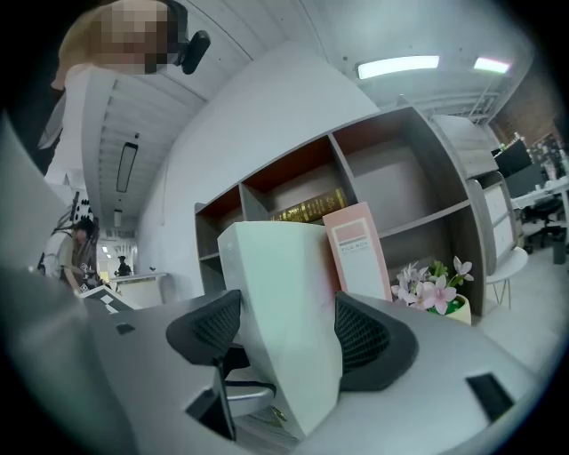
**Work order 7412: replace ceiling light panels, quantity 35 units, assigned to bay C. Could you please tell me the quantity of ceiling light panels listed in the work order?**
35 units

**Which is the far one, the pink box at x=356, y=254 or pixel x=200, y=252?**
Pixel x=200, y=252

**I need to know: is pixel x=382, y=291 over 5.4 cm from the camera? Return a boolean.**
True

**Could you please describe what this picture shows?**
A fisheye view of an office shows a gripper with black fingertips holding a pale, angular object in front of a grey shelf unit, with a pink and white box and pink flowers nearby and people in the background.

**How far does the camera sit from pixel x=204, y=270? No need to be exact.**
51 cm

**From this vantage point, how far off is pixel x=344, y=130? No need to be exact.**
28 cm

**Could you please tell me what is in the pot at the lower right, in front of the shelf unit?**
Pink flowers with green leaves

